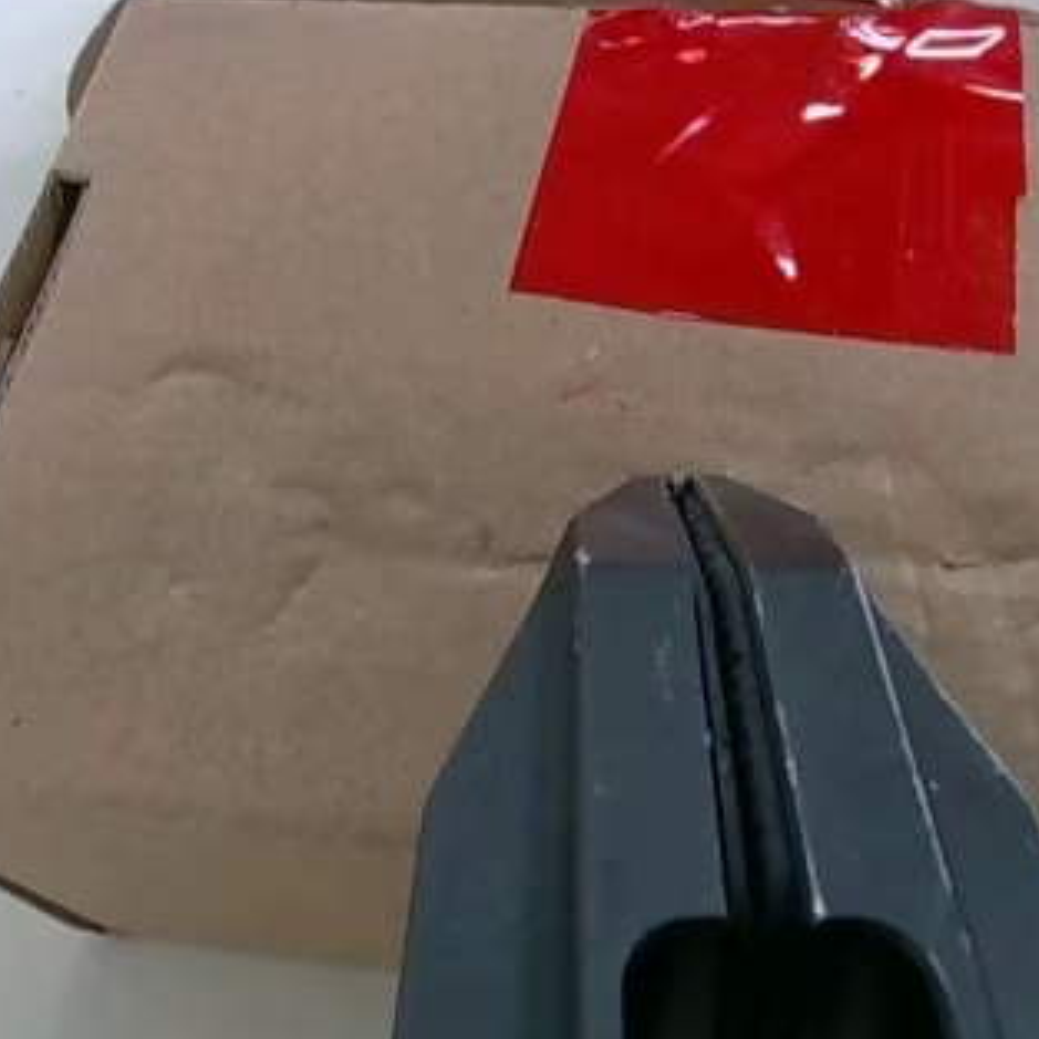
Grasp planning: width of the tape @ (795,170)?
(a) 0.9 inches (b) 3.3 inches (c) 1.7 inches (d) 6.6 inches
c
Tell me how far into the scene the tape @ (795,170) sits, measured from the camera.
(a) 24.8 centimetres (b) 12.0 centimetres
b
